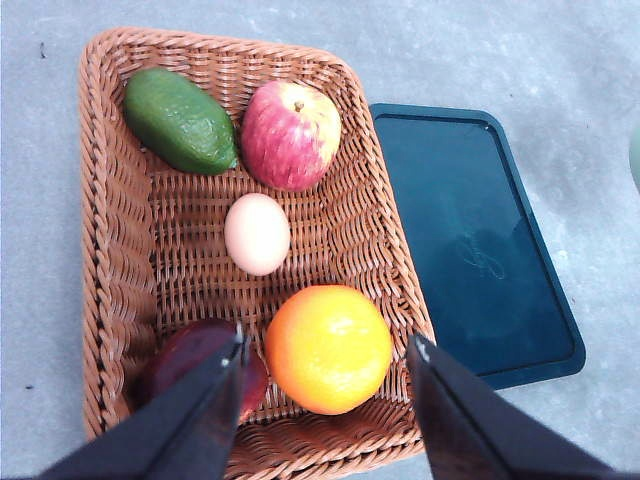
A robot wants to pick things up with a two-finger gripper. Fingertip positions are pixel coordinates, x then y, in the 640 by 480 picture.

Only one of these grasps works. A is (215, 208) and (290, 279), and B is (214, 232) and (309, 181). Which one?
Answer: A

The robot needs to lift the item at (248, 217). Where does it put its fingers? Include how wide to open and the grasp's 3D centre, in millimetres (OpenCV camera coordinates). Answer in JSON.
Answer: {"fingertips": [[204, 241], [296, 246]], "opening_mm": 65, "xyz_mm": [-58, 3, 323]}

